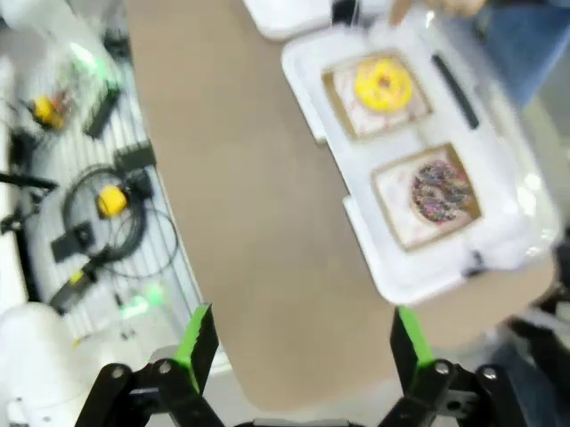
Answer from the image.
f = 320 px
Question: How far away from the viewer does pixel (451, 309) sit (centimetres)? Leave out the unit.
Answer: 45.6

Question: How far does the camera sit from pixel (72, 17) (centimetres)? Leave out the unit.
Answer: 56.1

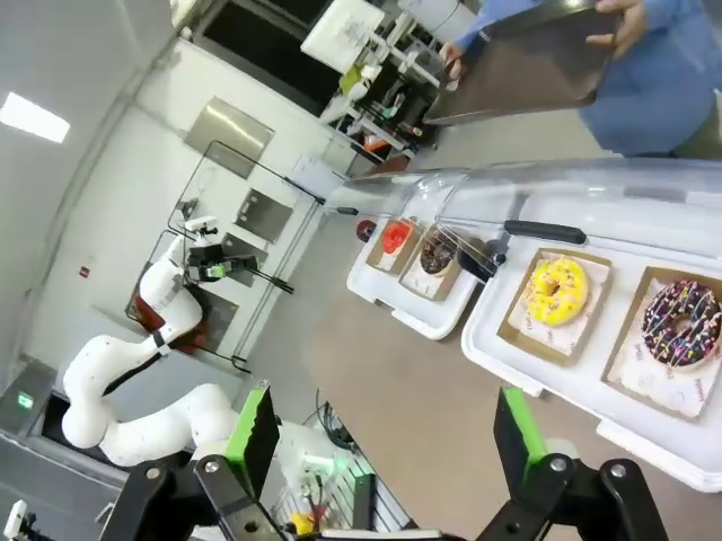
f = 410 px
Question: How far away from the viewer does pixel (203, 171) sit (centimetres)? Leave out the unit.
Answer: 404.8

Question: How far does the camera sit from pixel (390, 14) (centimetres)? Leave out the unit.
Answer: 328.1

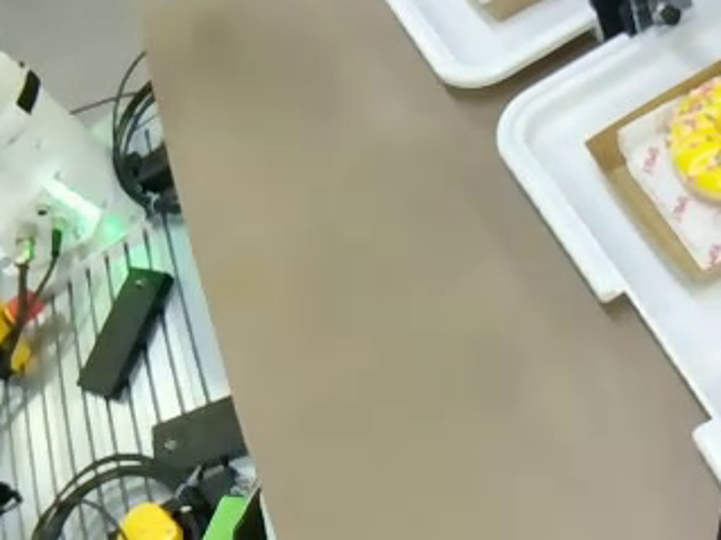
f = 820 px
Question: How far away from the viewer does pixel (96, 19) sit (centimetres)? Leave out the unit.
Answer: 300.8

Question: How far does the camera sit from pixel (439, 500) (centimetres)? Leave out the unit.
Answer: 47.7

